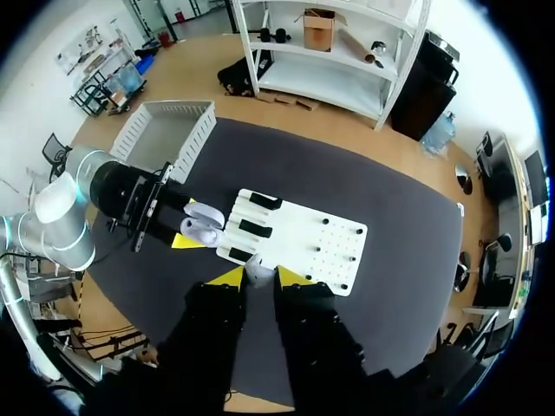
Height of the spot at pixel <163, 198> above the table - 0.187m.
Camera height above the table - 0.381m.
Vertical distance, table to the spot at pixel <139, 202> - 0.201m.
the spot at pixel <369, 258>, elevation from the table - 0.000m.
